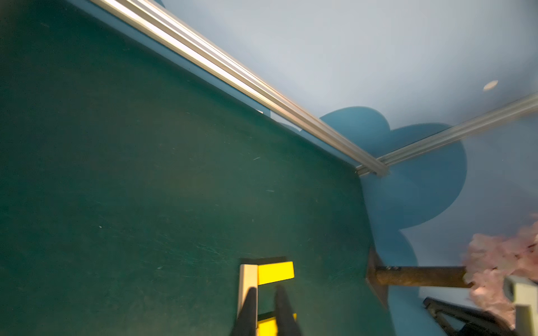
Input: Could you tell me how far to the left or right the yellow block located at (271, 272) is from the fingers in centimetres? Return JSON. Count right as positive.
Output: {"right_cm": 1.0}
Input: depth from camera for the yellow block located at (271, 272)
Report lengths in centimetres. Return JSON.
Output: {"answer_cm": 34.6}
